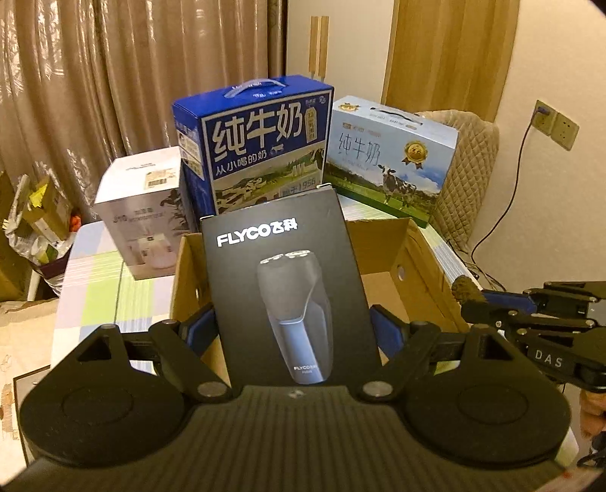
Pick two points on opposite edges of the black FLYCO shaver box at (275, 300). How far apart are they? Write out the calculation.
Real span ≈ 7.2 cm
Opposite edges: (216, 315), (361, 280)
Apparent span = √((361 - 216)² + (315 - 280)²) = 149 px
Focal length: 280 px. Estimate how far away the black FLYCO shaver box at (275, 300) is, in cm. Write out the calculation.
Depth = focal length × real span / apparent span = 280 × 7.2 / 149 = 13.5 cm
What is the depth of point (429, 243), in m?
0.547
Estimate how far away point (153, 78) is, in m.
1.020
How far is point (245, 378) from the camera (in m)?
0.121
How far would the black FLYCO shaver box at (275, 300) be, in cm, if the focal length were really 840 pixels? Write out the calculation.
Depth = focal length × real span / apparent span = 840 × 7.2 / 149 = 40.6 cm
